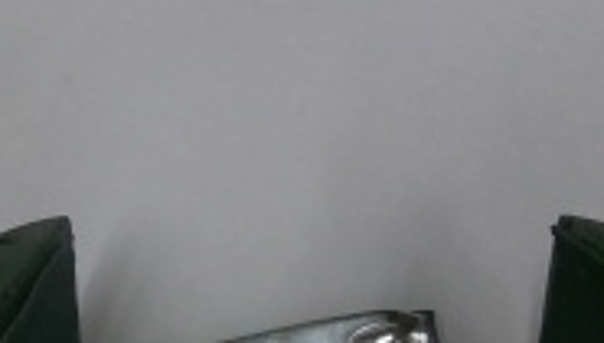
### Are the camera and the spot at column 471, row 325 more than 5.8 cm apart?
Yes

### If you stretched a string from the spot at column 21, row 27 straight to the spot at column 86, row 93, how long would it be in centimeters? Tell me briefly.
approx 2.1 cm

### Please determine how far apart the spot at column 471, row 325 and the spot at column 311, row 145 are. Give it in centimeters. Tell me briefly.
4.3 cm

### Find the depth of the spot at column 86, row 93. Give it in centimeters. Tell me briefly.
Looks like 13.4 cm.

